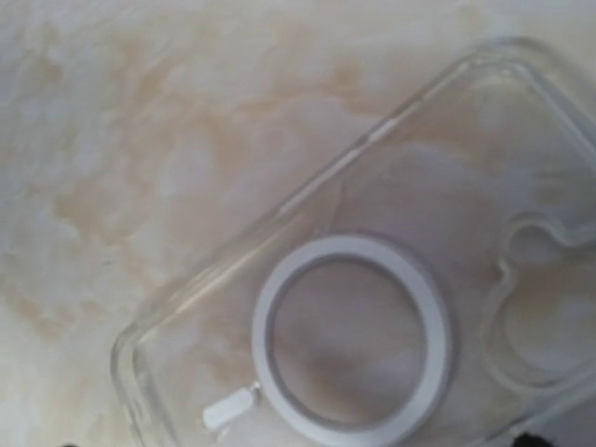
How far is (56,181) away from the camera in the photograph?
196mm

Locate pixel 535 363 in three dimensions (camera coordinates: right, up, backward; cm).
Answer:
(5.4, -3.1, -9.6)

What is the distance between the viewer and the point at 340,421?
117 mm

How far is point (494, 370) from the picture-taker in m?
0.100

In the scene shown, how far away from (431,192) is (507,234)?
0.021 meters

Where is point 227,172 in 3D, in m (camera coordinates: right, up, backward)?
(-0.020, 0.016, -0.147)

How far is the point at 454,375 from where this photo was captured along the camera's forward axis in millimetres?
105

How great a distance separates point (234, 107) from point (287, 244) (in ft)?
0.162

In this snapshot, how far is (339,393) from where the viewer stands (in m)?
0.118

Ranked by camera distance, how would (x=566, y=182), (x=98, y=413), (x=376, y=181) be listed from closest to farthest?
(x=566, y=182) → (x=376, y=181) → (x=98, y=413)

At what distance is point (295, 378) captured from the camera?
125 millimetres

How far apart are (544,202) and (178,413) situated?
122mm

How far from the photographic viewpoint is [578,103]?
0.099m

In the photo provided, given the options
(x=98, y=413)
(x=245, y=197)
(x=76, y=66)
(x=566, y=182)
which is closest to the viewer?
(x=566, y=182)

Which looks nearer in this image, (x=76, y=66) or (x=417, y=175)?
(x=417, y=175)

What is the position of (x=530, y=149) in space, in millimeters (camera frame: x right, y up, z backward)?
(55, 17, -103)

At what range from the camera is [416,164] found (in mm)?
117

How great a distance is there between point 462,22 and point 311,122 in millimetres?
50

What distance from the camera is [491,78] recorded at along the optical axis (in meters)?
0.110

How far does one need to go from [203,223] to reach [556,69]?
0.358 feet

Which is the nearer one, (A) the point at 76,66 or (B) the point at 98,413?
(B) the point at 98,413

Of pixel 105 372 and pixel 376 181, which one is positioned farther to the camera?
pixel 105 372
